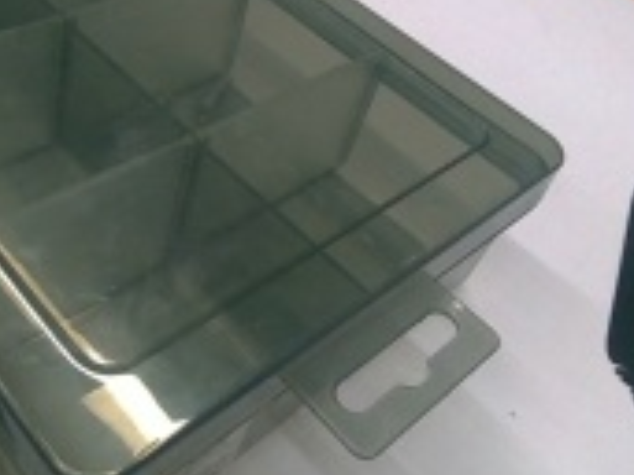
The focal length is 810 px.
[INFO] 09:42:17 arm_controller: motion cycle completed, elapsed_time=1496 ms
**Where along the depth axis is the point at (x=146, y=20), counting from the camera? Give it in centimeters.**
20.1 centimeters

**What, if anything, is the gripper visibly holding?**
Nothing that can be seen

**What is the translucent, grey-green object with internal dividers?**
A plastic compartment box

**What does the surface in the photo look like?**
A plain, whitish surface

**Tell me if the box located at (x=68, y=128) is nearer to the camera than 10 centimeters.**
No

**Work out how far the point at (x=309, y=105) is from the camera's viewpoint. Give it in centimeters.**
18.2 centimeters

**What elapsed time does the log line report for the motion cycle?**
The log line reports an elapsed time of 1496 ms.

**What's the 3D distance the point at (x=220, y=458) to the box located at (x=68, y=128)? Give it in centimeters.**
9.2 centimeters

